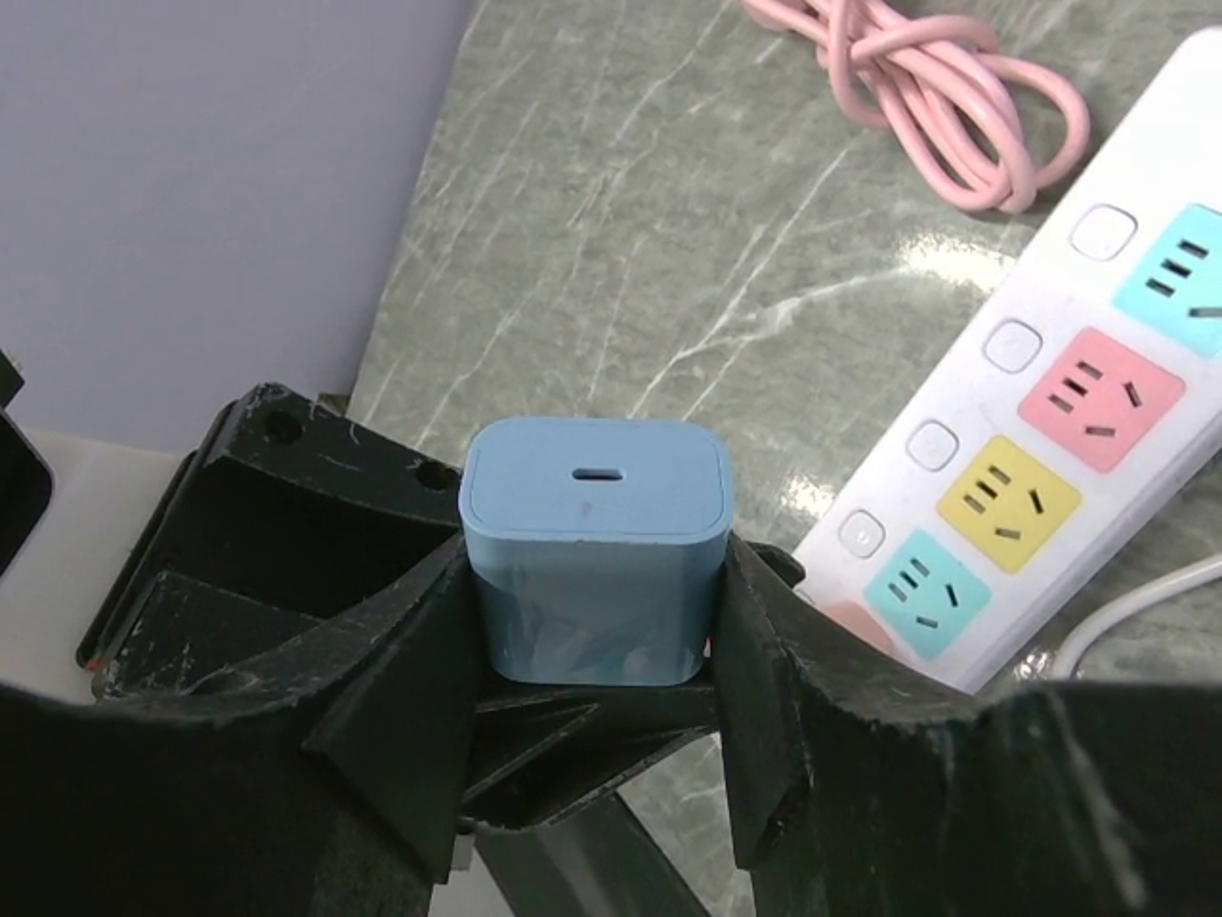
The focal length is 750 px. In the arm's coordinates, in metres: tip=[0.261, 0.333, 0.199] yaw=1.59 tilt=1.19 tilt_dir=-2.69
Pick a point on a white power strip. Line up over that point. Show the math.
White power strip: pixel (1066, 415)
Where the gripper would land: (947, 549)
Gap right in the image ≈ 0.040 m
Gap up in the image ≈ 0.041 m
Image right, in the arm's axes = (cos(yaw), sin(yaw)) = (cos(1.59), sin(1.59)) = (-0.019, 1.000)
Image up, in the arm's axes = (-sin(yaw), cos(yaw)) = (-1.000, -0.019)
Move = gap right × image right + gap up × image up = 0.040 × (-0.019, 1.000) + 0.041 × (-1.000, -0.019) = (-0.042, 0.039) m
Target = tip + move = (0.261, 0.333) + (-0.042, 0.039) = (0.219, 0.372) m
Distance to move = √((-0.042)² + 0.039²) = 0.057 m
Lined up to begin with (within 0.02 m)? 0.057 ≥ 0.02, so no
